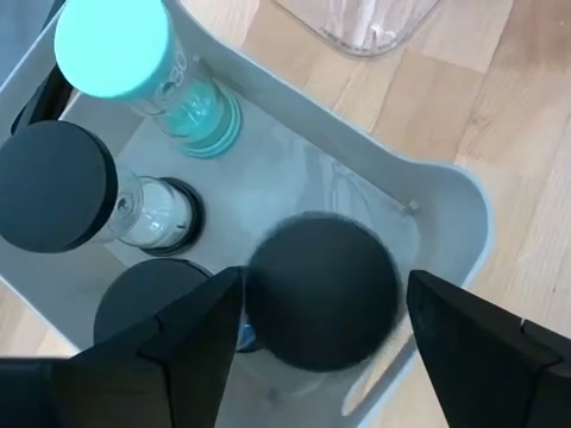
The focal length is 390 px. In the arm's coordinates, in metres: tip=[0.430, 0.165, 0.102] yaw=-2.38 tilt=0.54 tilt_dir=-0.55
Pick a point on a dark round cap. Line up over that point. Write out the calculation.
Dark round cap: pixel (52, 176)
Spot straight below the gripper: (323, 284)
Offset right in the picture: about -0.091 m
Offset up in the picture: about 0.036 m
Picture right, in the arm's axes = (cos(yaw), sin(yaw)) = (cos(-2.38), sin(-2.38)) = (-0.724, -0.690)
Picture up, in the arm's axes = (-sin(yaw), cos(yaw)) = (0.690, -0.724)
Move = offset right * picture right + offset up * picture up = -0.091 * (-0.724, -0.690) + 0.036 * (0.690, -0.724) = (0.091, 0.037) m
New position = tip + move = (0.430, 0.165) + (0.091, 0.037) = (0.521, 0.202) m
Length of the move = sqrt(0.091^2 + 0.037^2) = 0.098 m
Lined up before moving (within 0.02 m)? 0.098 >= 0.02, so no
